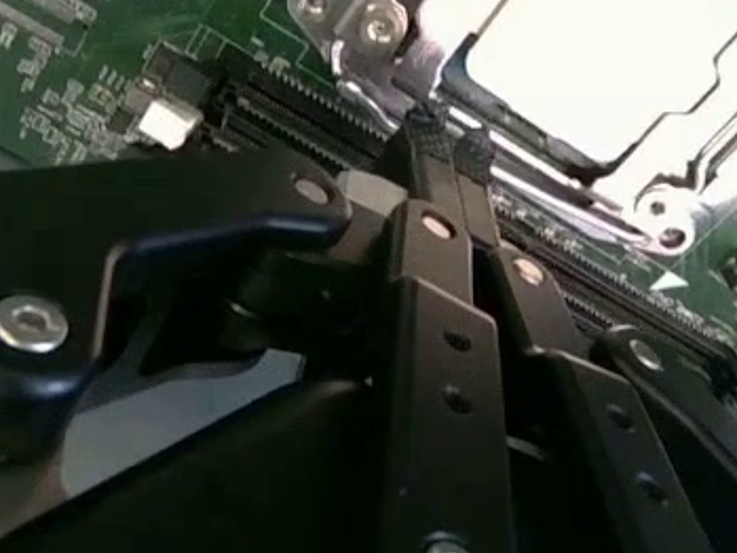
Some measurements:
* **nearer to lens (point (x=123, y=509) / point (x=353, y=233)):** point (x=123, y=509)
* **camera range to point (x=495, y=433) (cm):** 8.2
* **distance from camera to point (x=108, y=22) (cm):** 15.8
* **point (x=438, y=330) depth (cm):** 9.3
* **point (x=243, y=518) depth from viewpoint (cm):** 7.0
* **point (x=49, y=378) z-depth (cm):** 6.9
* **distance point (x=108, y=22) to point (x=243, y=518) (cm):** 11.9
